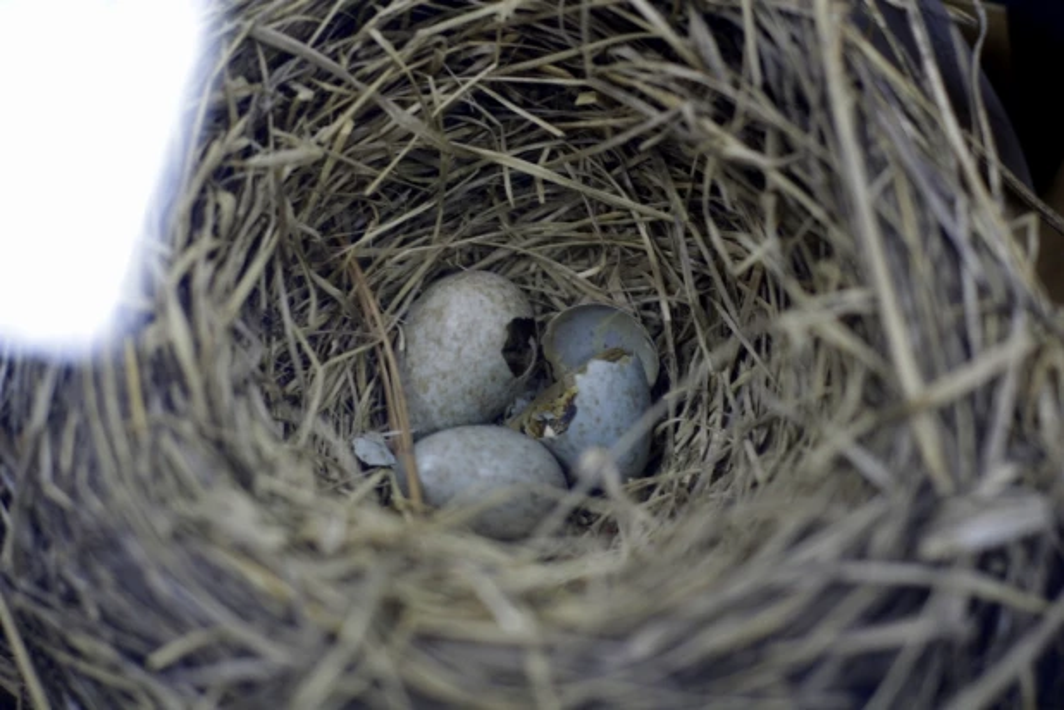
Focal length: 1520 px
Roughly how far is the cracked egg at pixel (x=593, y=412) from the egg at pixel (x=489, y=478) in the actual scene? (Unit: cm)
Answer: I get 2.7 centimeters.
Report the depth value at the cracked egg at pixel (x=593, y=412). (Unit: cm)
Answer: 28.2 centimeters, roughly.
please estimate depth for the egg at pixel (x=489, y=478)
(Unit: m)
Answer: It's roughly 0.267 meters from the lens.
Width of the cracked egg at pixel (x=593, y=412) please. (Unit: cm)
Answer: I'd estimate 2.2 centimeters.
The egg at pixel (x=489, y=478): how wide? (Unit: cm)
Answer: Roughly 1.9 centimeters.
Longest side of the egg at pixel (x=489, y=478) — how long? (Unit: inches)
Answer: 1.1 inches.
